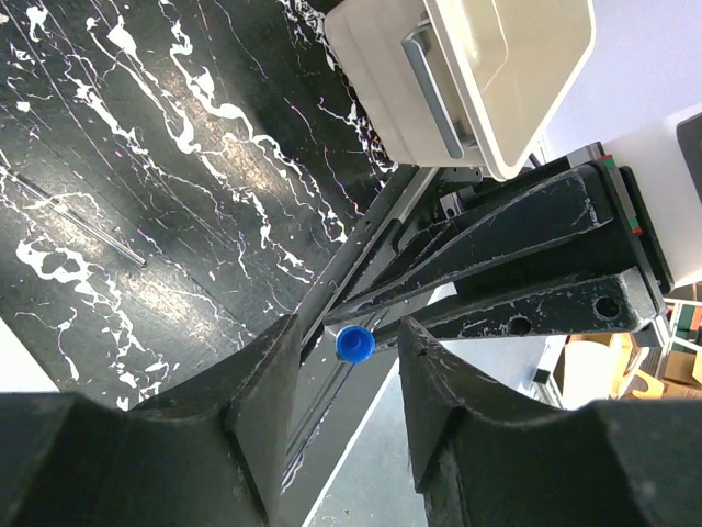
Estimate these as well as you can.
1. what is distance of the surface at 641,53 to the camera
About 0.578 meters.
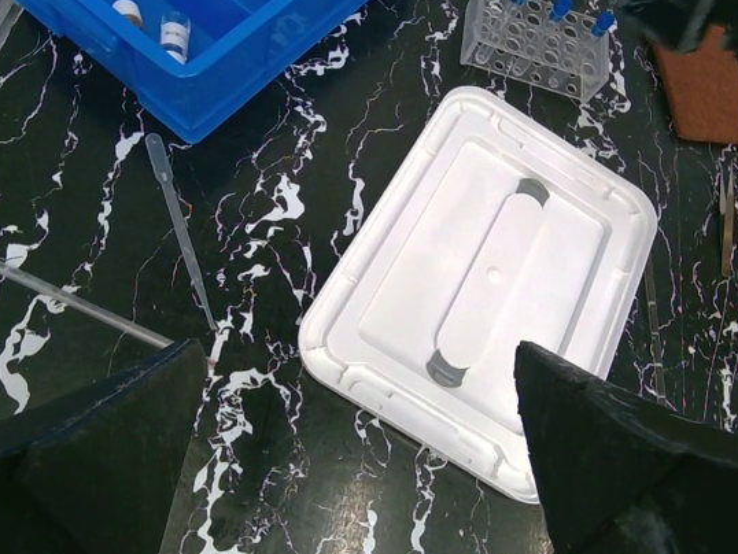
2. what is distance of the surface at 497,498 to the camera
About 0.374 meters.
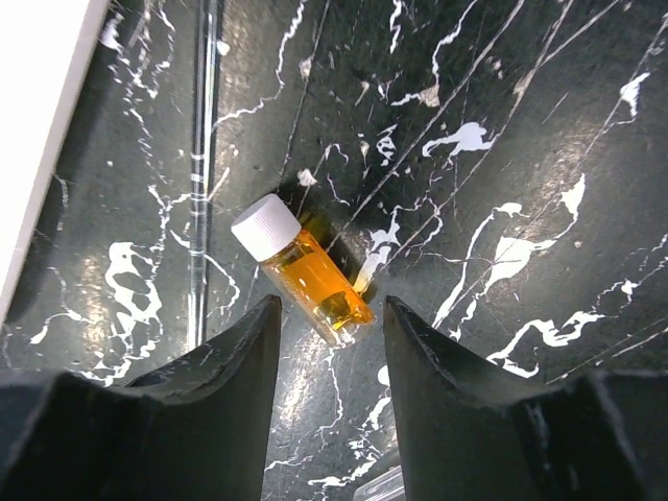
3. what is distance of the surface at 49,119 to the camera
About 0.129 meters.
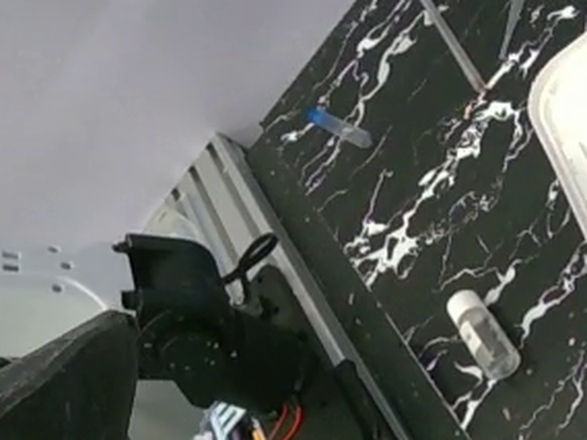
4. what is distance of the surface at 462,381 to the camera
About 0.468 meters.
